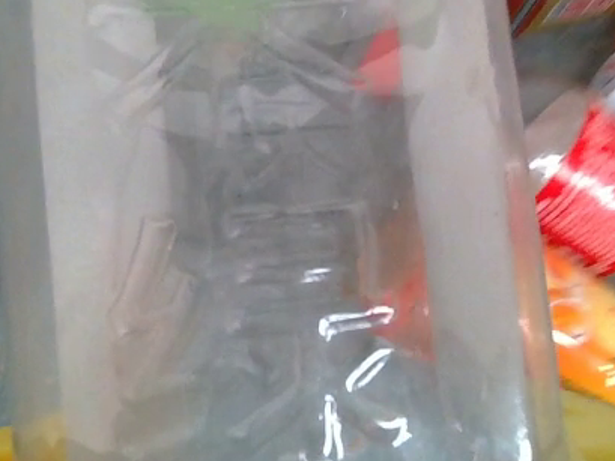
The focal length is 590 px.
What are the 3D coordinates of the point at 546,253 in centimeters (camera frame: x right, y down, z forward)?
(8.5, 0.8, 21.0)

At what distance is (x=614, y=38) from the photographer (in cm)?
28.8

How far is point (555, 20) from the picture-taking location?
0.841 feet

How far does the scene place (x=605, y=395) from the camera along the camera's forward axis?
19.8cm

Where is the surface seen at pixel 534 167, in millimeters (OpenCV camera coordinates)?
(83, -23, 215)

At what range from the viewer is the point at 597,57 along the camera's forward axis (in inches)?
11.37

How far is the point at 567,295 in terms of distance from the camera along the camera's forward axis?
199 mm

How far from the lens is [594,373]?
0.645ft

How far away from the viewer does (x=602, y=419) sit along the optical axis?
0.247 ft

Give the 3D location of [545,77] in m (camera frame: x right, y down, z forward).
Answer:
(0.116, -0.075, 0.281)

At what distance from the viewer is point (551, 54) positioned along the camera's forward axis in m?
0.28

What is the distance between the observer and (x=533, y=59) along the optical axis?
0.28 meters
